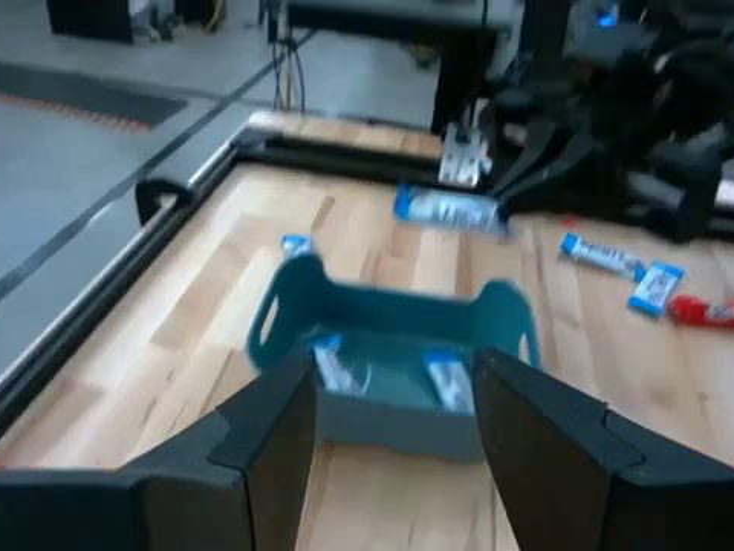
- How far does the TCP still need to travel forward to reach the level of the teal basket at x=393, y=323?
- 309 mm ahead.
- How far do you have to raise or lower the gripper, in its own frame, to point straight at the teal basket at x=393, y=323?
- The gripper should go 133 mm down.
